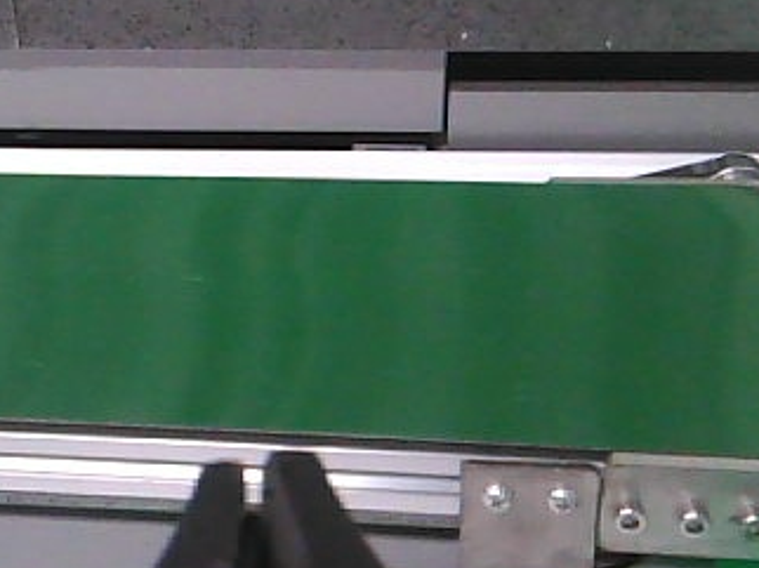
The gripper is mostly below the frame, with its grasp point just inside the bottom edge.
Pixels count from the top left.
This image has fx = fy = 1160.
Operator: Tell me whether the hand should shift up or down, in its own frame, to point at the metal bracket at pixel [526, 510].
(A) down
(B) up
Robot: (A)
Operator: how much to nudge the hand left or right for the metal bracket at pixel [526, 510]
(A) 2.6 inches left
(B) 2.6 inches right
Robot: (B)
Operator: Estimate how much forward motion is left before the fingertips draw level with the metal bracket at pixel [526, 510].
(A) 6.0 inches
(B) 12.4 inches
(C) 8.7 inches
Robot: (A)
